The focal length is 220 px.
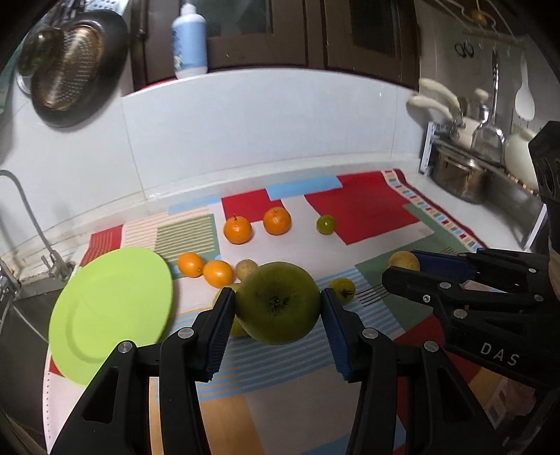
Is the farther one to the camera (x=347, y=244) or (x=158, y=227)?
(x=158, y=227)

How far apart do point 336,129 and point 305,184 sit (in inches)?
5.63

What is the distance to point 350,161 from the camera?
0.446 m

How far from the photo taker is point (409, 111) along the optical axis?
1.376 ft

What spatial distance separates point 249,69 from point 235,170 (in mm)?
199

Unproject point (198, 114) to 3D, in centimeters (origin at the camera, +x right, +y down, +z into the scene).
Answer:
(-13.6, -21.1, 30.8)

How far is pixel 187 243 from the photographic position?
31.1cm

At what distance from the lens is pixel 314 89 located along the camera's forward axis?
338mm

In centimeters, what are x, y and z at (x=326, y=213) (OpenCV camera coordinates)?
(8.3, -4.2, 36.1)

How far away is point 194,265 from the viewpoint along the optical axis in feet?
0.808

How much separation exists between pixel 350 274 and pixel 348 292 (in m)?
0.051

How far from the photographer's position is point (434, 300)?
8.9 cm

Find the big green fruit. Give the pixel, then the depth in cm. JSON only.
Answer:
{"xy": [278, 303], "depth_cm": 10.6}

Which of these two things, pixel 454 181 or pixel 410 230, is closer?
pixel 410 230

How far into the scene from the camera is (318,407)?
136mm

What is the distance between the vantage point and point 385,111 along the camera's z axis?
406 millimetres

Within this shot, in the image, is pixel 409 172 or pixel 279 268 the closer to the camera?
pixel 279 268

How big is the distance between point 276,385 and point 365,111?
0.518 m
